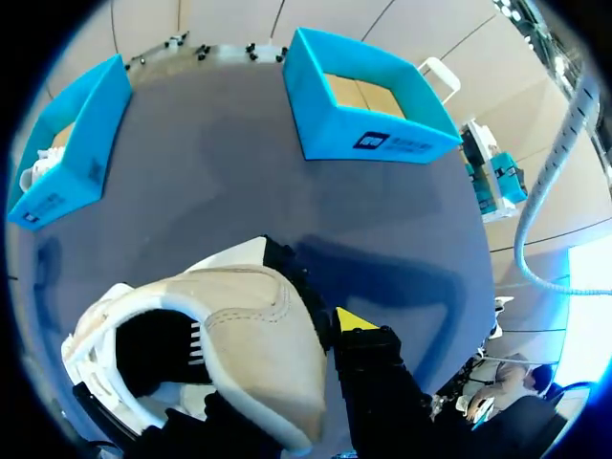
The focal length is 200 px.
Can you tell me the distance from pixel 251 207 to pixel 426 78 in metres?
2.495

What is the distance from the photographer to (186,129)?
278 mm

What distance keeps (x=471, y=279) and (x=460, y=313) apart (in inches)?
4.80

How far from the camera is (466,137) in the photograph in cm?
114.7

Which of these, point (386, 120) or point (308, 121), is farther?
point (308, 121)

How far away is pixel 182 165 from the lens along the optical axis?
0.878ft

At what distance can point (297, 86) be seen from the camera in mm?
314

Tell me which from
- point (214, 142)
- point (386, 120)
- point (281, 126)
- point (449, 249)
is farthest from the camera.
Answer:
point (449, 249)

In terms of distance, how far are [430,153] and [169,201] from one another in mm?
561

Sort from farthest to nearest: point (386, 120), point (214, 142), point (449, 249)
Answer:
point (449, 249)
point (214, 142)
point (386, 120)

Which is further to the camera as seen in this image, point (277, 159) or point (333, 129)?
point (277, 159)

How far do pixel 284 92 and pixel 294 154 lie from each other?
0.182 metres

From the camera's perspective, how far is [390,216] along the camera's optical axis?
1.303ft

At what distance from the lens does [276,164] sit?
330 mm

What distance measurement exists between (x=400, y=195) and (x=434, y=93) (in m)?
0.333

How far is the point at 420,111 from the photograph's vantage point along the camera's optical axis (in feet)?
1.472

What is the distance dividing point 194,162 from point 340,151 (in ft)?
0.857

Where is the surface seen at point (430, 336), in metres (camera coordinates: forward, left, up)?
(0.386, -0.267, -0.242)

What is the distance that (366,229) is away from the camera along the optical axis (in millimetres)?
369

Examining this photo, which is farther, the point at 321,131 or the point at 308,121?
the point at 308,121

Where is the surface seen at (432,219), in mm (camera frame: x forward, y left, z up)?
(450, -286, 40)

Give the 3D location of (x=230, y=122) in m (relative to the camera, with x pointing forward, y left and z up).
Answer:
(0.312, 0.167, 0.213)

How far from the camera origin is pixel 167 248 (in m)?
0.241
